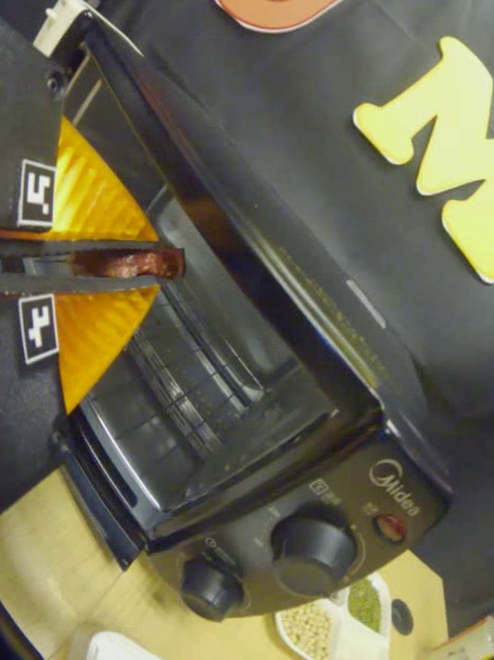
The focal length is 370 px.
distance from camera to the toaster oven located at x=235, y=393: 34 cm
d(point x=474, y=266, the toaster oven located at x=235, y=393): 42 cm
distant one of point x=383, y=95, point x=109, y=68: point x=383, y=95
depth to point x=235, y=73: 47 cm
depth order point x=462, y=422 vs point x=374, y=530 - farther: point x=462, y=422
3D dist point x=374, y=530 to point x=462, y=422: 50 cm
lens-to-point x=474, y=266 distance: 42 cm
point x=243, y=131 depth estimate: 49 cm
